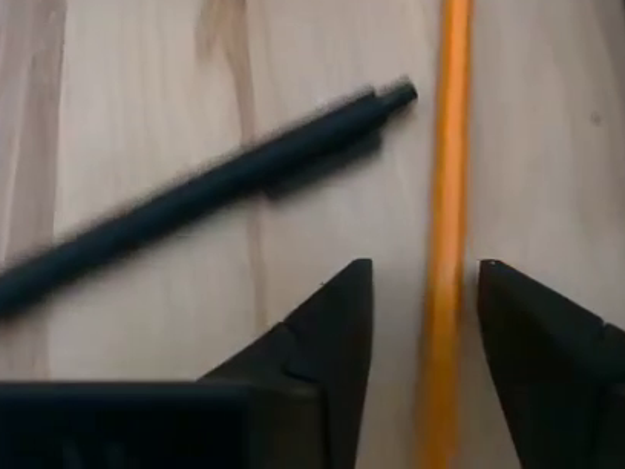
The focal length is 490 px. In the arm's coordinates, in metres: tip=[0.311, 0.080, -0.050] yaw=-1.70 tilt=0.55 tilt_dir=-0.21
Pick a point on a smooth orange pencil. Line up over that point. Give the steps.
Smooth orange pencil: at (448, 180)
Where the gripper would land: (421, 278)
Offset right in the picture ~ 0.005 m
Offset up in the picture ~ 0.021 m
Picture right, in the arm's axes = (cos(yaw), sin(yaw)) = (cos(-1.70), sin(-1.70)) = (-0.129, -0.992)
Picture up, in the arm's axes = (-sin(yaw), cos(yaw)) = (0.992, -0.129)
Move = offset right * picture right + offset up * picture up = 0.005 * (-0.129, -0.992) + 0.021 * (0.992, -0.129) = (0.020, -0.008) m
New position = tip + move = (0.311, 0.080) + (0.020, -0.008) = (0.331, 0.072) m
Length of the move = sqrt(0.020**2 + (-0.008)**2) = 0.022 m
Lined up to begin with (within 0.02 m)? 0.022 >= 0.02, so no
